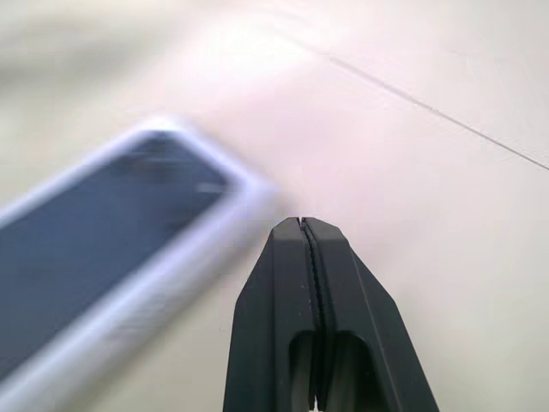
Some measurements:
1. Find the distance between the spot at [528, 163] and the camera. [cm]
20.9 cm
2. Less than 10 cm between the lens and the spot at [315, 297]?
yes
3. Depth reading at the spot at [324, 383], in cm?
6.4 cm
4. Camera-to-spot at [284, 229] range, in cm?
8.3 cm
5. I'd like the distance from the camera to the spot at [274, 262]. [cm]
7.0 cm
6. What depth does the camera see the spot at [351, 287] at, in cm?
6.6 cm
7. what's the real distance the spot at [315, 297] to the spot at [274, 262]
[cm]
1.1 cm
8. Next, the distance between the spot at [528, 163] and the spot at [359, 293]. [cm]
20.9 cm
